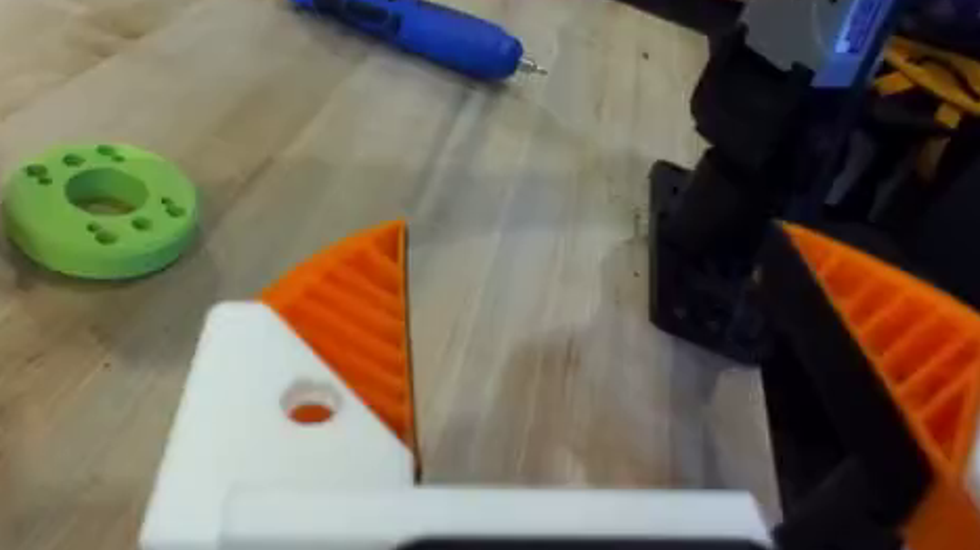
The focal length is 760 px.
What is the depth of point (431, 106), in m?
0.582
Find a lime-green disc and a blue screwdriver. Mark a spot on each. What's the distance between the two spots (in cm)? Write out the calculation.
Lime-green disc: pixel (99, 198), depth ≈ 38.8 cm
Blue screwdriver: pixel (429, 30), depth ≈ 61.2 cm
Difference in the image plane ≈ 22.4 cm
Depth difference = 61.2 - 38.8 = 22.4 cm
Distance = √(difference in the image plane² + depth difference²) = √(22.4² + 22.4²) = 31.7 cm
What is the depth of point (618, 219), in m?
0.535
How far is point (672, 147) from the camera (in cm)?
65.3
